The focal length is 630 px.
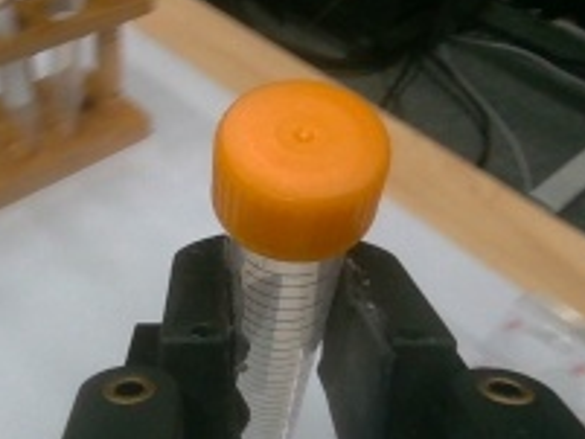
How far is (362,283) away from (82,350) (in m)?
0.206

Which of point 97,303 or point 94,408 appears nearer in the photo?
point 94,408

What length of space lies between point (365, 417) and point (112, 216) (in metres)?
0.262

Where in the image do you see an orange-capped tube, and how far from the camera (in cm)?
(295, 242), 6.4 cm

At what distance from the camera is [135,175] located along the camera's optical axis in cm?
34.5

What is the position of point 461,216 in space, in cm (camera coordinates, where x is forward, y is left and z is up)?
(40.3, -10.2, 0.1)

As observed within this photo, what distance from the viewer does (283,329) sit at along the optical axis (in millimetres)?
88

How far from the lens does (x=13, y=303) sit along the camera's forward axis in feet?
0.888

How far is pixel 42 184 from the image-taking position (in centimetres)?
32.3

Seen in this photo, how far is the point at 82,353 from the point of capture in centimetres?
26.0

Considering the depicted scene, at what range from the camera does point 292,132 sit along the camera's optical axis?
0.063 meters

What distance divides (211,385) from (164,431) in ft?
0.045

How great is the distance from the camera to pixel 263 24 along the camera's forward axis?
5.330ft

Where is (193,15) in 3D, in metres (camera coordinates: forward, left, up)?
(0.524, 0.083, 0.167)

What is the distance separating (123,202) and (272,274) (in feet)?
0.881

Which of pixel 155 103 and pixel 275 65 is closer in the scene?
pixel 155 103

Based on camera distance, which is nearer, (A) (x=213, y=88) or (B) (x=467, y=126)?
(A) (x=213, y=88)

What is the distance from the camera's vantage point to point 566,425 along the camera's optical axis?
0.216 ft
